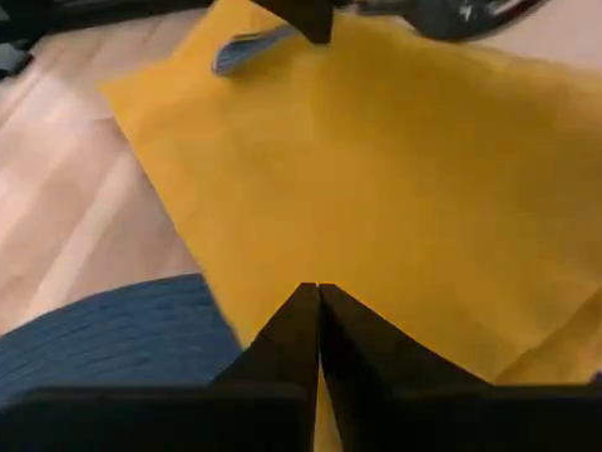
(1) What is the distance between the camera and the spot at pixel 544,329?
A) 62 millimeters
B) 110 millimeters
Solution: B)
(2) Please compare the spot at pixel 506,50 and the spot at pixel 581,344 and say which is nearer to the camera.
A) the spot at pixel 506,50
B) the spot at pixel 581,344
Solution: B)
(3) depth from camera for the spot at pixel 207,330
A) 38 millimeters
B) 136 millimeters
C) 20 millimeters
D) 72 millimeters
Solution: B)
